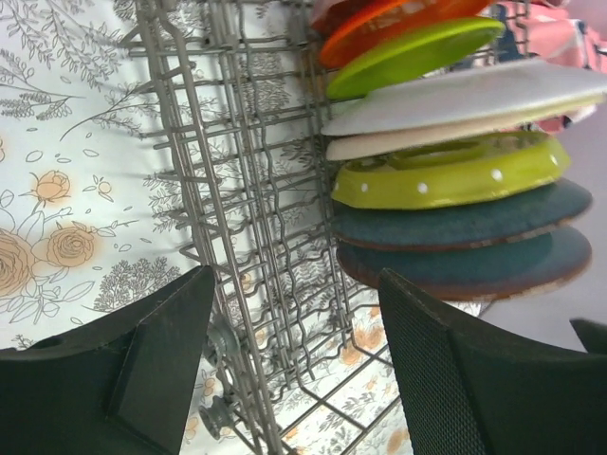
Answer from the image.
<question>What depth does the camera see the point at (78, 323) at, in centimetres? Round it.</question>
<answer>25</answer>
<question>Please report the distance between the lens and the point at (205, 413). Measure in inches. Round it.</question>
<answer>12</answer>
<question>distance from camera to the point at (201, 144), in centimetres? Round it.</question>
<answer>19</answer>
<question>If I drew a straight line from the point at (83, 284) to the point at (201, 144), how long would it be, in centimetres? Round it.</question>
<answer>13</answer>
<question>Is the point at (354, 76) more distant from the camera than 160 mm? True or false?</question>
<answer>true</answer>
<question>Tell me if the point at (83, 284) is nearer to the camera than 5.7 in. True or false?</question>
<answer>false</answer>
